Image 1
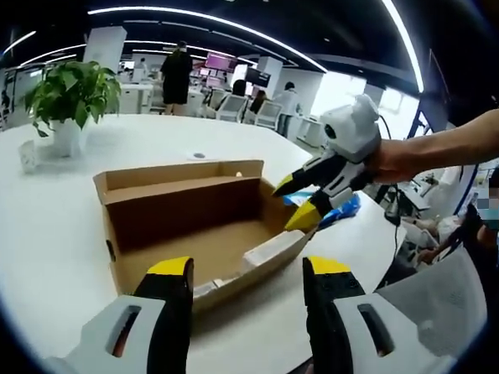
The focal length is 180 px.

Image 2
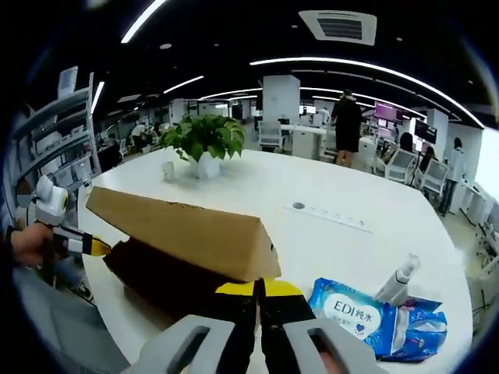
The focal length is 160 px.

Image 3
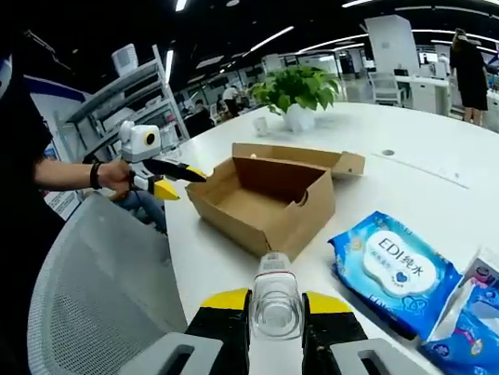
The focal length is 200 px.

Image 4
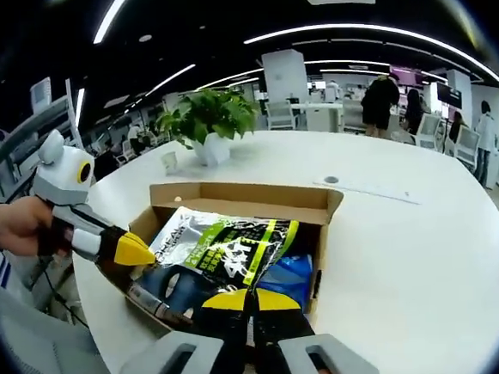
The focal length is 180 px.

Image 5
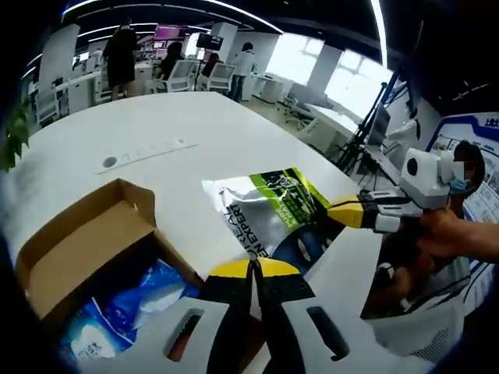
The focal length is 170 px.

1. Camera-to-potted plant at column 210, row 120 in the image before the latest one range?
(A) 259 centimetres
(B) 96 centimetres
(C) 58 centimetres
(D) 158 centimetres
C
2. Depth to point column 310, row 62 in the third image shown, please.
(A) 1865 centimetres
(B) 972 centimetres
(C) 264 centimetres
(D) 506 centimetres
D
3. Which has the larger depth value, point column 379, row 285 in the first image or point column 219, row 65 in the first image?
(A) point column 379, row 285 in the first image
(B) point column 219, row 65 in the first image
B
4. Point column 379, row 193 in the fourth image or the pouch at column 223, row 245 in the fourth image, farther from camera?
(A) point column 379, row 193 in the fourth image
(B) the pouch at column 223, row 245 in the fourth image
A
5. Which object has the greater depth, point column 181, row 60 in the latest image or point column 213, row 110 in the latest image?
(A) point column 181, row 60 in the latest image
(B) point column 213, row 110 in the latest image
A
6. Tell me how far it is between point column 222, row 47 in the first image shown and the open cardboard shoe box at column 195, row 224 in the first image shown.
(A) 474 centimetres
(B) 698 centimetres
B
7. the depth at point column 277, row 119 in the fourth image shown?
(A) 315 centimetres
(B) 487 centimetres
A
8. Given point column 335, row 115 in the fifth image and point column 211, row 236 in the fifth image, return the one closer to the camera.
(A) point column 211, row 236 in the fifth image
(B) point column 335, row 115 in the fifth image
A
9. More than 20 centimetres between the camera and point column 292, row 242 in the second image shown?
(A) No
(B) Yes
B
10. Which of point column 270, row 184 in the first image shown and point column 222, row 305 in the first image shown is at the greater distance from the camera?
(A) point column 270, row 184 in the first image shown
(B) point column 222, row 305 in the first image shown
A
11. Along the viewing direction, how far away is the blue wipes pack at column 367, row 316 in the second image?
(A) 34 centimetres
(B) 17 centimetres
B
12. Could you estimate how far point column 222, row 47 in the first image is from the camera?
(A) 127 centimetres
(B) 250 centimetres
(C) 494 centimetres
C
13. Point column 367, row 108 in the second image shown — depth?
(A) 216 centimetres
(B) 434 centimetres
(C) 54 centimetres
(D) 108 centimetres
B
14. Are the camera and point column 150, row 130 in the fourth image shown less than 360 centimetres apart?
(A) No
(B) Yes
A
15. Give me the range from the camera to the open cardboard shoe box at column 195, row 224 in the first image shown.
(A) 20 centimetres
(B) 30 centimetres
B
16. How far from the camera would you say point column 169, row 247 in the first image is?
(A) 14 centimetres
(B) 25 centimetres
B
